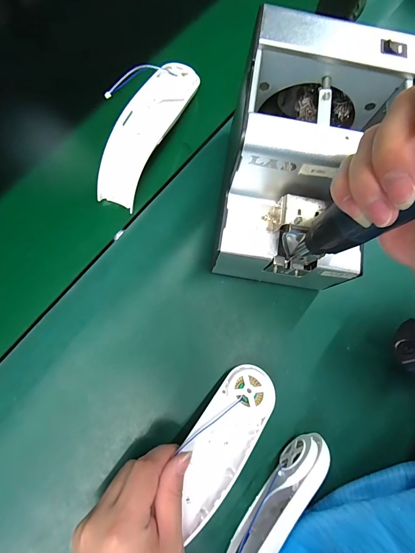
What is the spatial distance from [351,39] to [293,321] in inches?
9.67

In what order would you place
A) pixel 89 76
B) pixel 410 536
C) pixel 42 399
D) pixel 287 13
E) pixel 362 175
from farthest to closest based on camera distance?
pixel 89 76
pixel 42 399
pixel 287 13
pixel 410 536
pixel 362 175

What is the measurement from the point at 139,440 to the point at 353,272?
251 millimetres

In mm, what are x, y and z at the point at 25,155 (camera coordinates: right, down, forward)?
(-412, -274, 670)

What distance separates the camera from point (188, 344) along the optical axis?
304 millimetres

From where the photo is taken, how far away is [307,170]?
0.213 m

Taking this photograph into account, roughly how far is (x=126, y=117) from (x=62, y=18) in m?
0.515

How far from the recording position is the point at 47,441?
28.0 cm

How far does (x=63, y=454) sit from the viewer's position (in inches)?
10.93

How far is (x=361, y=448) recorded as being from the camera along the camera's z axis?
0.983ft

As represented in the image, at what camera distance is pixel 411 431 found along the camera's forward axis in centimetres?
30.7

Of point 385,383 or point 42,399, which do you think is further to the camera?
point 385,383

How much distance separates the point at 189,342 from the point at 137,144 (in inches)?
8.93

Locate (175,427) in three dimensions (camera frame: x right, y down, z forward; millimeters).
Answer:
(-31, 148, 290)

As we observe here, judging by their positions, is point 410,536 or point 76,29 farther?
point 76,29

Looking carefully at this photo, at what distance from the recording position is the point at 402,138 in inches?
4.96

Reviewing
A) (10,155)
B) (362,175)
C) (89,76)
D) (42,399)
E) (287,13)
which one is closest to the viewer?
(362,175)

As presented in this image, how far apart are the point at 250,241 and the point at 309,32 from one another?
158mm

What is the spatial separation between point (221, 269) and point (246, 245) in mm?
69

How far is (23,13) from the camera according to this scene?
57.1 centimetres

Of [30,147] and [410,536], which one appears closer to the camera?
[410,536]

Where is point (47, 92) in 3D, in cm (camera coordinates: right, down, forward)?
(-35.6, -41.2, 65.9)

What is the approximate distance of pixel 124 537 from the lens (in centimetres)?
19.4
